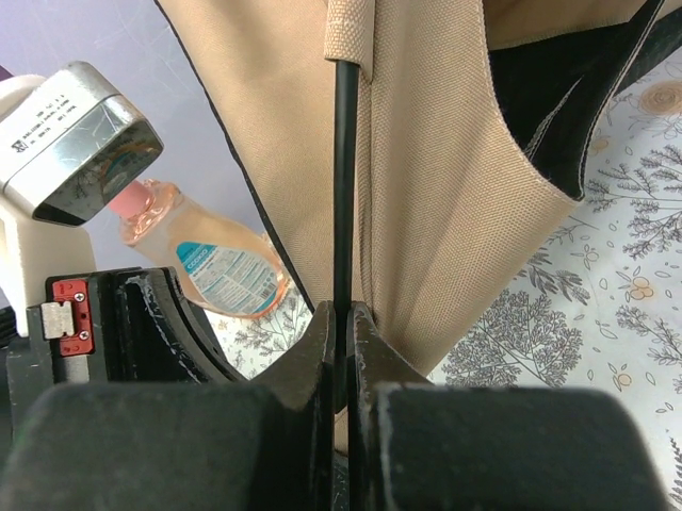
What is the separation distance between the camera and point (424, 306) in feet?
0.457

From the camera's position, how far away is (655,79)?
368mm

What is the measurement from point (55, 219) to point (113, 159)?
26 mm

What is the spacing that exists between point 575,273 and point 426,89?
0.252 m

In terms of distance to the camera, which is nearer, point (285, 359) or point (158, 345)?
point (285, 359)

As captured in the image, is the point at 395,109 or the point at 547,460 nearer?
the point at 547,460

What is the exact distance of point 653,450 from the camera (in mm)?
246

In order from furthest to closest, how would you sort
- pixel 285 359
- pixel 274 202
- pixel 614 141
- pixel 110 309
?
pixel 614 141, pixel 274 202, pixel 110 309, pixel 285 359

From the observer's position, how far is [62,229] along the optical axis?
133 mm

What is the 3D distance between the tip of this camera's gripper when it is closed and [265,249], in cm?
28.3

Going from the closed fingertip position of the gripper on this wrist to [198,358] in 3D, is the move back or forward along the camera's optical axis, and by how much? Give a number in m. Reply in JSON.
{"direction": "back", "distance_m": 0.018}

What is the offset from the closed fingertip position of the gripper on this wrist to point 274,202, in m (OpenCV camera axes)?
(-0.027, -0.043, 0.022)

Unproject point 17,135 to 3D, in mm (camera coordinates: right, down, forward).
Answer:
(-92, -35, 116)

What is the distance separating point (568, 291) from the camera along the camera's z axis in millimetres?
313

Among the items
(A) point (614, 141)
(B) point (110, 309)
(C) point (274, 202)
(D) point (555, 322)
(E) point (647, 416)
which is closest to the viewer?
(B) point (110, 309)

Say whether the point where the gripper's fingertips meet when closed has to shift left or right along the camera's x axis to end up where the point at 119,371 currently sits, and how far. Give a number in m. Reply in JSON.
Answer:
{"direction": "left", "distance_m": 0.062}

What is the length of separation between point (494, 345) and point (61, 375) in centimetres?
28.5

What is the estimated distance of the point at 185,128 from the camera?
455 millimetres

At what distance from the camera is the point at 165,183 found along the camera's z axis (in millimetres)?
342

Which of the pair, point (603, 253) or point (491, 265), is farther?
point (603, 253)

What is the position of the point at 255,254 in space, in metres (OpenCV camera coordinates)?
(-0.086, -0.005, 0.400)

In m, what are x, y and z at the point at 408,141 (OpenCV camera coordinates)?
(0.020, -0.037, 0.130)

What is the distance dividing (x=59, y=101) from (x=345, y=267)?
0.096 meters

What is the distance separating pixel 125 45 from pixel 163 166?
0.125m

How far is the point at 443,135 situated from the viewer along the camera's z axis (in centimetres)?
12.9

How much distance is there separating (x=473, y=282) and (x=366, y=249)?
36 millimetres

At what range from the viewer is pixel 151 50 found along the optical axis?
0.399 meters
